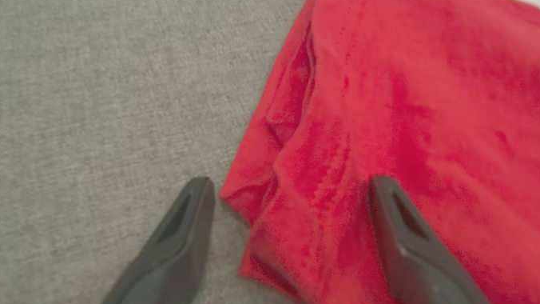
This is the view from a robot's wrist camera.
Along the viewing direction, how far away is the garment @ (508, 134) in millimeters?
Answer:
114 mm.
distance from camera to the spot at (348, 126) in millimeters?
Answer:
111 mm.
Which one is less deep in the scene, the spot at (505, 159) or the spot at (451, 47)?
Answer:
The spot at (505, 159).
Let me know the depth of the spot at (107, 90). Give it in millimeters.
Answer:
119 mm.
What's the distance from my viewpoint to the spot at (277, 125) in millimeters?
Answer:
113 mm.
